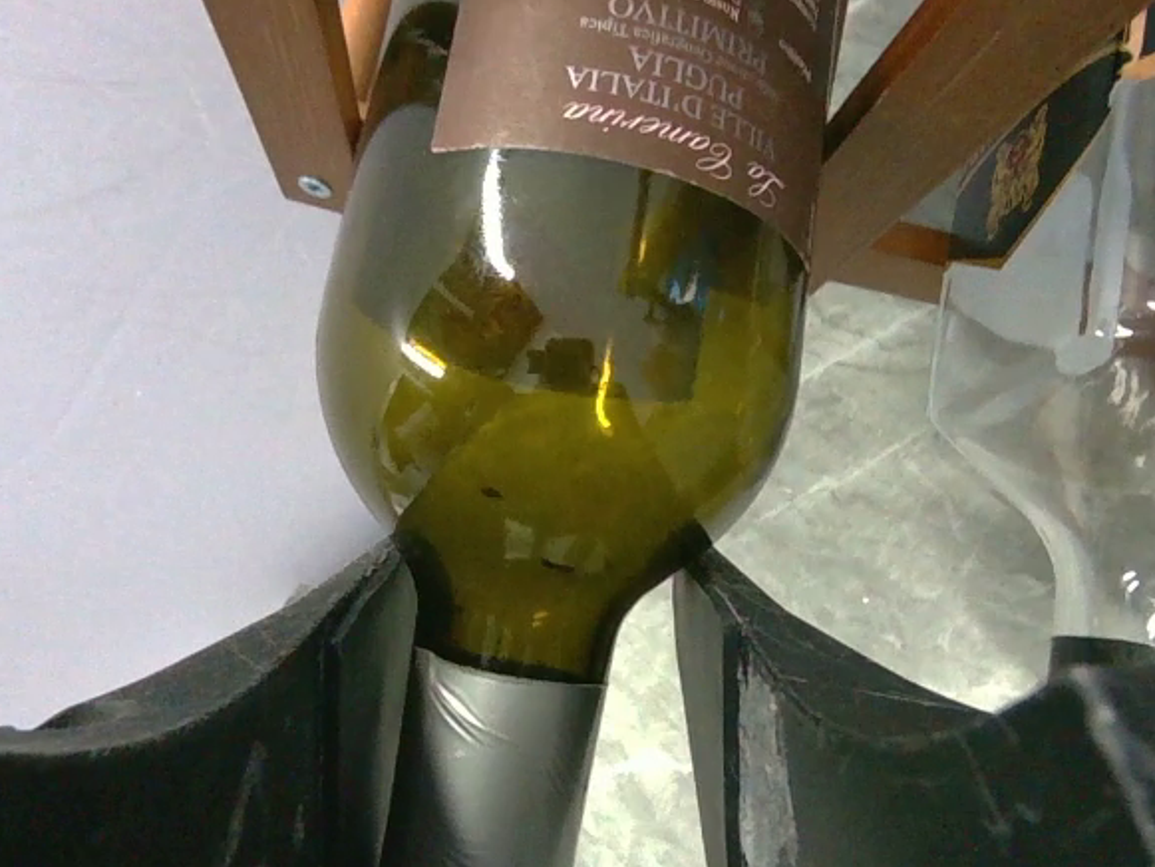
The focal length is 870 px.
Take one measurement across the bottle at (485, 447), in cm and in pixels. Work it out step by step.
Physical size ≈ 6.2 cm
Edge pixels: (329, 430), (761, 479)
Size in the image = sqrt((761 - 329)^2 + (479 - 430)^2) = 435 px
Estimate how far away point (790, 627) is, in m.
0.103
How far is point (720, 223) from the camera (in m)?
0.113
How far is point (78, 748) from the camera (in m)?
0.057
